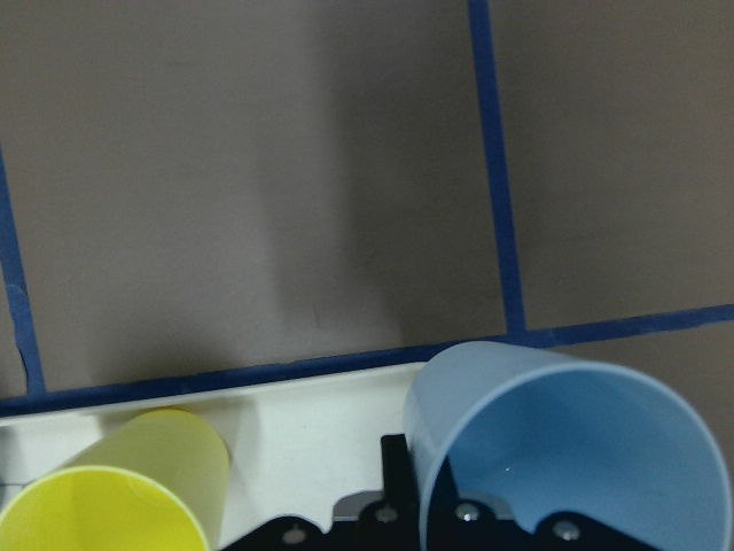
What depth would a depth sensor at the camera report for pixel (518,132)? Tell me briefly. Measured from the camera, pixel (518,132) is 26.7 centimeters away.
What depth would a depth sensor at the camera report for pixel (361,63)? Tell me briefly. Measured from the camera, pixel (361,63) is 25.8 centimeters away.
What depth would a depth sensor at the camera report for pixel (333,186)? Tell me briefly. Measured from the camera, pixel (333,186) is 26.5 centimeters away.
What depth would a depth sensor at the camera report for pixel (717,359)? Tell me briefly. Measured from the camera, pixel (717,359) is 28.6 centimeters away.
